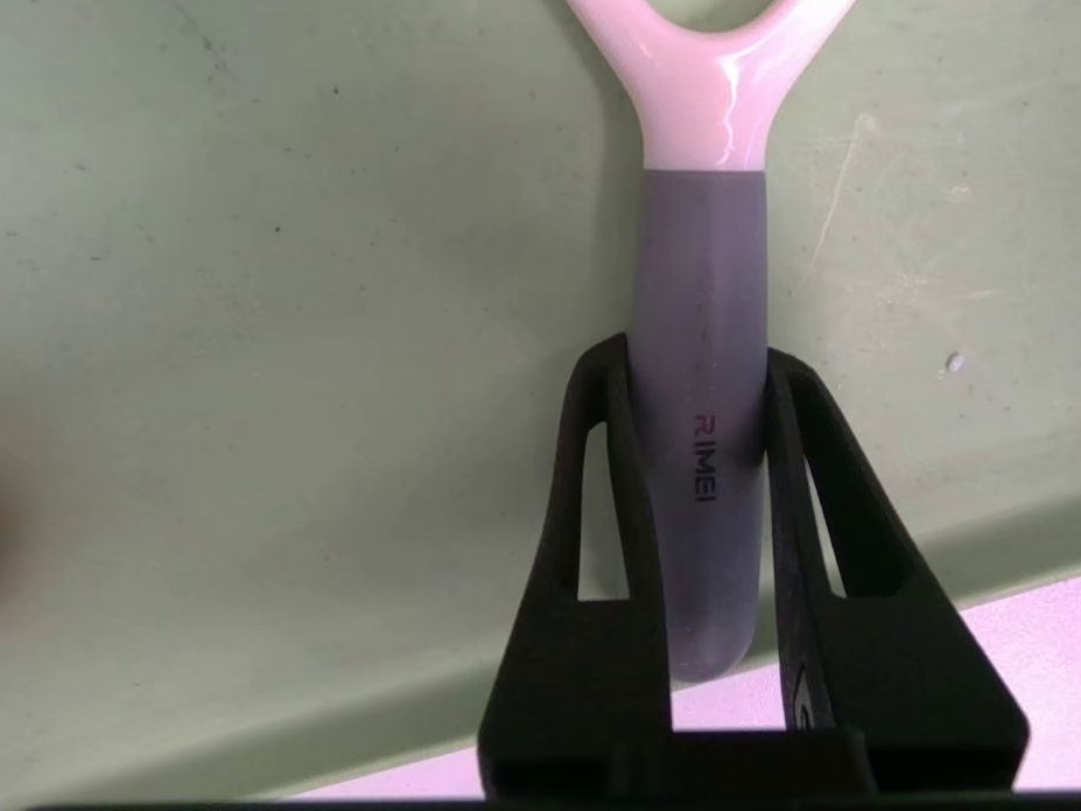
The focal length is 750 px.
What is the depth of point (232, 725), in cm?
15.0
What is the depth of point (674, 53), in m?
0.097
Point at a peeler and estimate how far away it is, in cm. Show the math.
Position in the image: (699, 309)
Edge pixels: (713, 34), (713, 678)
Span in pixels = 678 - 34 = 644 px
Physical span ≈ 9.8 cm
Distance from the camera = focal length × physical span / span in pixels = 750 × 9.8 / 644 = 11.4 cm
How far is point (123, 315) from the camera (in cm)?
12.0
